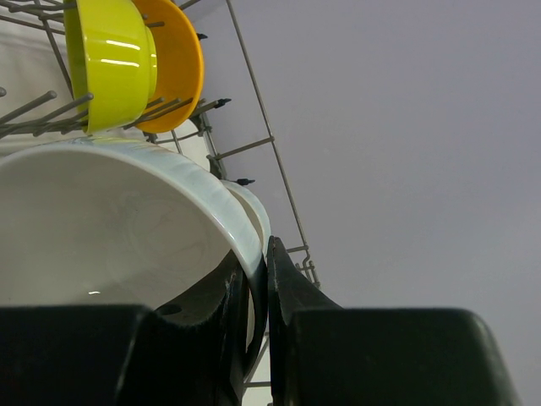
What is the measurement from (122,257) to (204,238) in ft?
0.147

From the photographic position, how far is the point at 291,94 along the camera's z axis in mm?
589

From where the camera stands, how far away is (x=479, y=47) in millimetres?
488

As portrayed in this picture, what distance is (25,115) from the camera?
10.67 inches

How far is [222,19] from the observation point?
0.590 metres

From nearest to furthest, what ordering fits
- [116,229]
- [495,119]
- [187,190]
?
[187,190]
[116,229]
[495,119]

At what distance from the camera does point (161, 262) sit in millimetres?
167

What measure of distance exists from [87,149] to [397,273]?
54.5cm

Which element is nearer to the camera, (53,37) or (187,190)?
(187,190)

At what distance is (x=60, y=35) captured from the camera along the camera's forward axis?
333 millimetres

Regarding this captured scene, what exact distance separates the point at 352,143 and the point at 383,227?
0.152 metres

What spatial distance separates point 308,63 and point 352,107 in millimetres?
110

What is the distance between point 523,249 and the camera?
492mm

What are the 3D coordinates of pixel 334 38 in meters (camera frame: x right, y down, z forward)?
(0.104, -0.280, 0.556)

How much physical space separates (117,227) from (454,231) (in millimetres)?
516

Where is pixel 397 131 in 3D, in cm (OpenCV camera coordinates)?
(20.3, -12.0, 53.8)

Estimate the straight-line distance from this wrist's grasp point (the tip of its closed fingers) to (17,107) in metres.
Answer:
0.247

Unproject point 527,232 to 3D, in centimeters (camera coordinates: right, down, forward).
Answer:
(37.8, 3.9, 48.7)

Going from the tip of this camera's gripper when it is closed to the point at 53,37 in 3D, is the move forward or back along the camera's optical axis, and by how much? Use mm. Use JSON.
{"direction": "forward", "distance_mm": 169}

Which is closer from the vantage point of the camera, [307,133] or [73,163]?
[73,163]

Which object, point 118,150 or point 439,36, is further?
point 439,36

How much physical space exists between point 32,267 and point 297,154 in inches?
19.30

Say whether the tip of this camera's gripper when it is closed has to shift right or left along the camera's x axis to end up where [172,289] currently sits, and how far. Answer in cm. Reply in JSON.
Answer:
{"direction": "left", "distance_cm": 4.5}

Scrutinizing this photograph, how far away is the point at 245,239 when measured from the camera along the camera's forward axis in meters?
0.115

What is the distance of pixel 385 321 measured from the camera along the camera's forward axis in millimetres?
33

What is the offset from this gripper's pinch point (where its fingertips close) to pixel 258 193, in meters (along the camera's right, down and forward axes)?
(-0.021, -0.042, 0.477)

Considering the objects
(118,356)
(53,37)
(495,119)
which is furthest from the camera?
(495,119)
